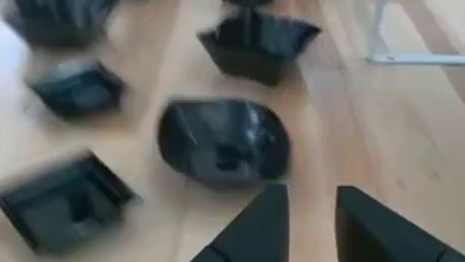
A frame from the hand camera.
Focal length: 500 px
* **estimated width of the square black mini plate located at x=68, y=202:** 6.0 centimetres.
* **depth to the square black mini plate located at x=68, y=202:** 28.7 centimetres.
